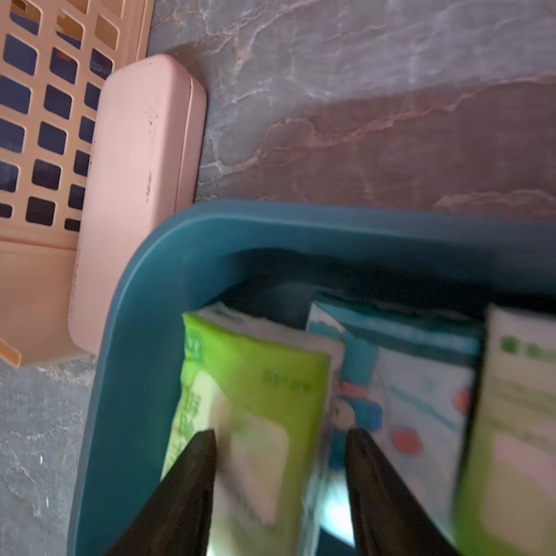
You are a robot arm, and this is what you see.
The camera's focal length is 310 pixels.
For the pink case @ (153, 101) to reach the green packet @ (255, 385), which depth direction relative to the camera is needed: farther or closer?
Closer
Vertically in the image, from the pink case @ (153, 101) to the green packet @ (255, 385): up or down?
Down
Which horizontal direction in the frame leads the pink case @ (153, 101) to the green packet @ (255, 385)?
Right
